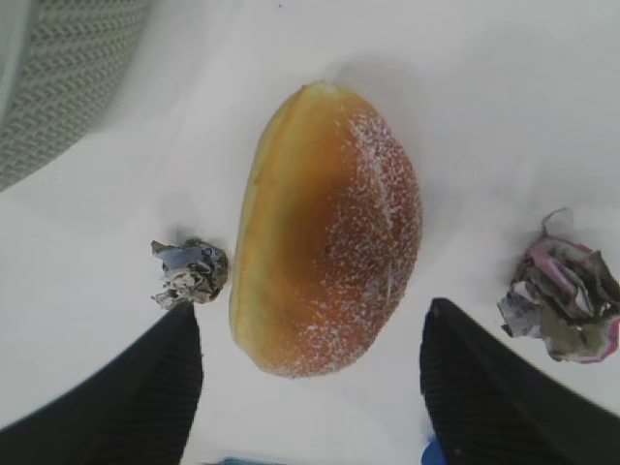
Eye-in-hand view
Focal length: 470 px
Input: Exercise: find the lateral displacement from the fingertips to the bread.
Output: 6 mm to the right to line up with the bread.
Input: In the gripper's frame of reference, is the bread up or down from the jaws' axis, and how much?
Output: Offset is 12 mm up.
